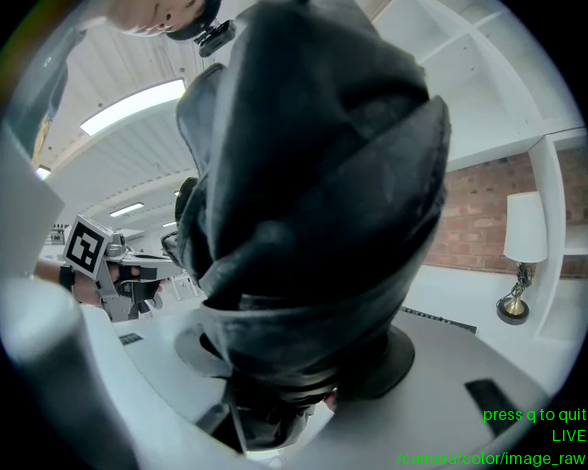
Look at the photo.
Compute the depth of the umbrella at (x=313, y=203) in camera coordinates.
7.8 centimeters.
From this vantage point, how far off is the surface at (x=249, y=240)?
8.6 centimeters.
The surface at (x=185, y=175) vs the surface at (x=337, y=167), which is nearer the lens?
The surface at (x=337, y=167).
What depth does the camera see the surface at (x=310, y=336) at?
7.6 centimeters.
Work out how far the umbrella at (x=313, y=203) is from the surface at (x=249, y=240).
4.6 centimeters.
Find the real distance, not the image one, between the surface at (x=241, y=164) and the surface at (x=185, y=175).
364.6 centimeters.
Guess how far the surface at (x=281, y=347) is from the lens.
7.6 centimeters.
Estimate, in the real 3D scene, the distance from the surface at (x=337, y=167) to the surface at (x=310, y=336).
10.5 centimeters.
